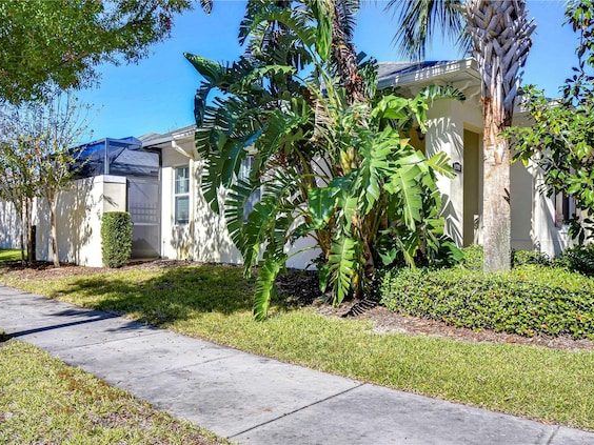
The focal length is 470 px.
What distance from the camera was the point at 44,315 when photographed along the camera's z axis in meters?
7.45

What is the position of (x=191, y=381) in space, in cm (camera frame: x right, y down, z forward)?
(-98, 147, 432)

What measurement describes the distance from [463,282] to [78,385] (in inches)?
182

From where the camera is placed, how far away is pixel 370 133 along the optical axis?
250 inches

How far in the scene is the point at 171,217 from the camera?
1416 cm

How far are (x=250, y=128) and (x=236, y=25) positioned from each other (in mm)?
2401

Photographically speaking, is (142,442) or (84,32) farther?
(84,32)

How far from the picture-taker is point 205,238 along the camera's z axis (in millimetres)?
13106

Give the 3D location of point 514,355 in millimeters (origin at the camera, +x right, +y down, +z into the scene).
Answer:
(2297, 1402, 4952)

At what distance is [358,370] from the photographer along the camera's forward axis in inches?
179

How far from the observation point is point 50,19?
5374 millimetres

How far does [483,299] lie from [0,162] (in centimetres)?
1272

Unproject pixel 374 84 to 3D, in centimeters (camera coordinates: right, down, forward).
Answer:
(127, -226, 768)

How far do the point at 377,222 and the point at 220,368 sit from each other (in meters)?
3.74

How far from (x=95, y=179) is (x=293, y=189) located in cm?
833

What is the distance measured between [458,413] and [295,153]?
5.16m

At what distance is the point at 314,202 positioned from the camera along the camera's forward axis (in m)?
6.03

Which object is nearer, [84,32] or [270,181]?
[84,32]

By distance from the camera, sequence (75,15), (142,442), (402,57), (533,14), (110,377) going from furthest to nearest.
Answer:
(402,57), (533,14), (75,15), (110,377), (142,442)

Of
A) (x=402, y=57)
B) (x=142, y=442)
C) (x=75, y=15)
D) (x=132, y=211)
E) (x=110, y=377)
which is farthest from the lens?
(x=132, y=211)

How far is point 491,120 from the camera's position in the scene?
6.71 meters

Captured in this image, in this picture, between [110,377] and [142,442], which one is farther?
[110,377]

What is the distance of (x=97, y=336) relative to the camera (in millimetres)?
6082
